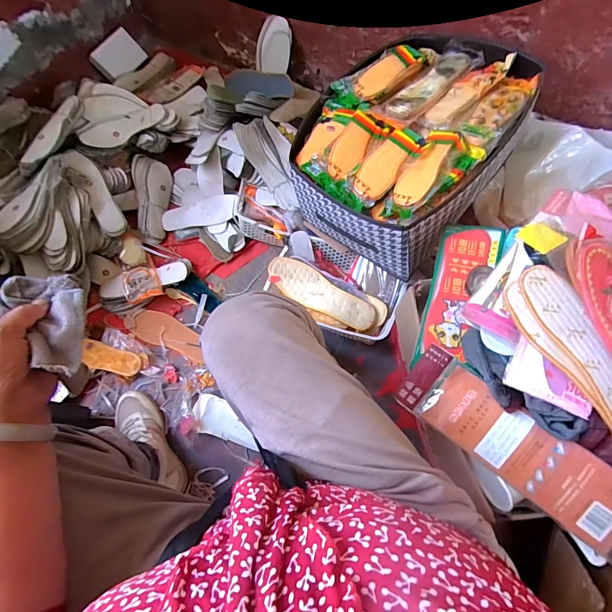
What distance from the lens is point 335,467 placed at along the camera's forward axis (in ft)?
1.128

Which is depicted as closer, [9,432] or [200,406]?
[9,432]

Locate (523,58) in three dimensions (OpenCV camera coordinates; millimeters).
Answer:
(402, -457, 651)

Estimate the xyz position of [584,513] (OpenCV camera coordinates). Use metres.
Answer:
(0.355, 0.264, 0.449)

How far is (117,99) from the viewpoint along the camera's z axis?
94.3 cm

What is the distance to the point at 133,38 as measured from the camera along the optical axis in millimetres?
1191

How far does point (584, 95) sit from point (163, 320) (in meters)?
1.110

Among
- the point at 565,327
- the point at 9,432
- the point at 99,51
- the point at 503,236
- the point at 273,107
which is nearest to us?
the point at 9,432

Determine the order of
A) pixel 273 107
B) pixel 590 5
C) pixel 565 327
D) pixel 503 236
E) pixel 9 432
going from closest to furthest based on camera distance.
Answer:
pixel 9 432
pixel 565 327
pixel 503 236
pixel 590 5
pixel 273 107

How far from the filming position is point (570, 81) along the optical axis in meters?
0.782

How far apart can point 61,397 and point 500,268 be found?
2.990ft

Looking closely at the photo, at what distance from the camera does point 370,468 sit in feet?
1.138

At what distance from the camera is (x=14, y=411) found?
0.304 metres

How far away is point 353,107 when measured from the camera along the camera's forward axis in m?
0.699

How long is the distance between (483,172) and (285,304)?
423mm

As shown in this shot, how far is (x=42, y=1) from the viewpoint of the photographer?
0.936 m

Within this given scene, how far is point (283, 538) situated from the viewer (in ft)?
0.711

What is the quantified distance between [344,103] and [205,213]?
1.430 ft

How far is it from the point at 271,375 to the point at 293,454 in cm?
8.1

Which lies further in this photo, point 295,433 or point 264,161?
point 264,161

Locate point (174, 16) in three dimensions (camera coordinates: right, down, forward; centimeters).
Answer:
(-42.1, -92.3, 112.4)

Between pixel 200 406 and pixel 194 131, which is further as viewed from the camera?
pixel 194 131

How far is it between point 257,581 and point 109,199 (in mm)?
921
